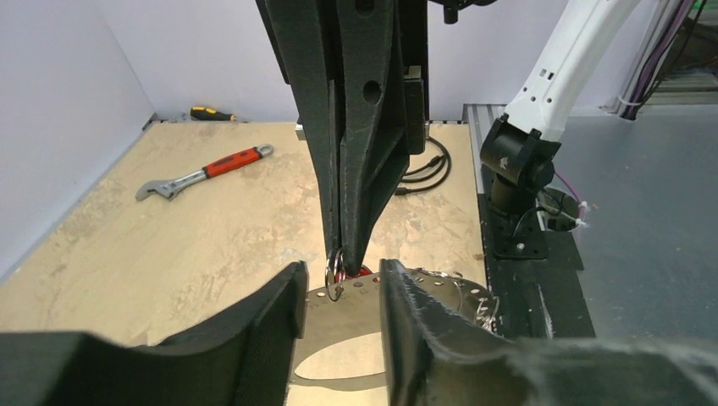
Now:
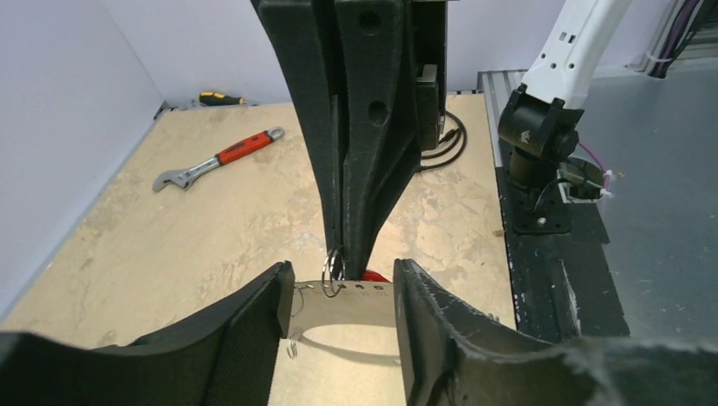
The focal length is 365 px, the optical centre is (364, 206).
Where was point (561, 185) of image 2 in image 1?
[539, 214]
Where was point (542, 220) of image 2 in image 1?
[521, 245]
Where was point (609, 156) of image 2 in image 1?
[584, 189]
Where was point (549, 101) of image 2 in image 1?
[528, 131]
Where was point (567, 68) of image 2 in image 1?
[545, 102]
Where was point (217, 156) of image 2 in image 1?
[204, 168]
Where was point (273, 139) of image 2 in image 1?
[262, 155]
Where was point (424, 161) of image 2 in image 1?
[409, 184]
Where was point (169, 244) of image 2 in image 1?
[148, 254]
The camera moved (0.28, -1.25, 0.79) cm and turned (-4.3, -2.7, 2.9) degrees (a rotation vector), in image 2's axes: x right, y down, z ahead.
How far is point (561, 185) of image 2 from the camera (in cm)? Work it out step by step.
In image 1: (539, 214)
Lens distortion: small
Without the rotation = (539, 214) rotated by (4.3, 2.7, -2.9) degrees = (561, 177)
Shift in y = 177 - 185 = -8 px, too small to triangulate
Depth by eye ≈ 52.1 cm
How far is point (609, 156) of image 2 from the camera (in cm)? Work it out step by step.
In image 1: (584, 189)
Lens distortion: small
Without the rotation = (584, 189) rotated by (4.3, 2.7, -2.9) degrees = (608, 148)
Shift in y = 148 - 156 = -8 px, too small to triangulate
Depth by eye ≈ 54.2 cm
